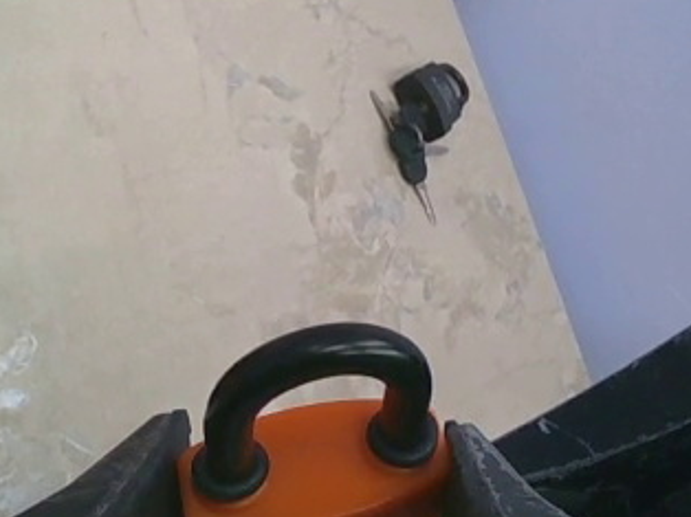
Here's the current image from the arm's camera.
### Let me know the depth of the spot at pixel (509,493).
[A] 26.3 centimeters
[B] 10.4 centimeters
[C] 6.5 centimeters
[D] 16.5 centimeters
[B]

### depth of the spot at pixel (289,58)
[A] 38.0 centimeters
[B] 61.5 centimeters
[B]

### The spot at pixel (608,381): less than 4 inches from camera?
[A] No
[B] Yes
[A]

